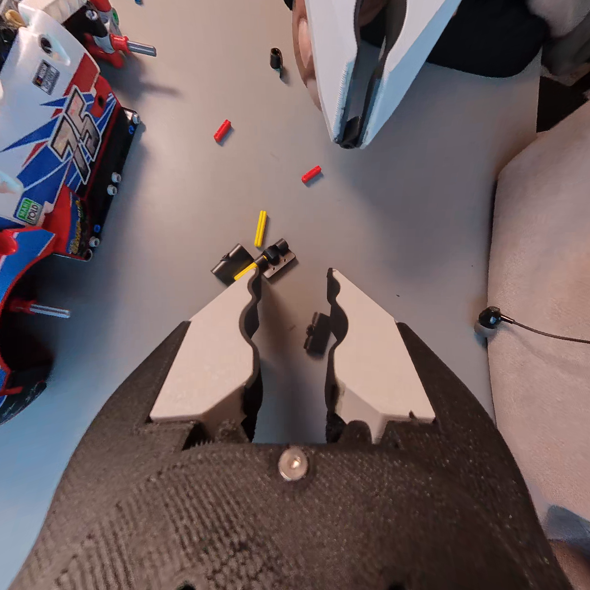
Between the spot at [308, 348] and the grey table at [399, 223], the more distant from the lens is the grey table at [399, 223].
